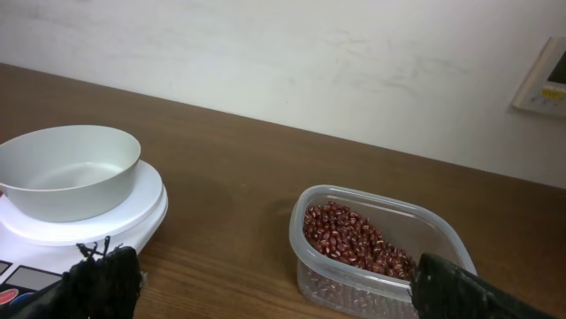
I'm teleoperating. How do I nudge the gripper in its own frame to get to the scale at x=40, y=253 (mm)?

207 mm to the left, 105 mm down, 115 mm forward

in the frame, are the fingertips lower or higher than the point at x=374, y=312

higher

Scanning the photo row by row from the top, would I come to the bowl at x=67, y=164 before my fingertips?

yes

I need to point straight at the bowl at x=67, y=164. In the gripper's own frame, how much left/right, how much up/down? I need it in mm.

238 mm to the left, 65 mm down

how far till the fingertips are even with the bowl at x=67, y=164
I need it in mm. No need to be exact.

approximately 211 mm

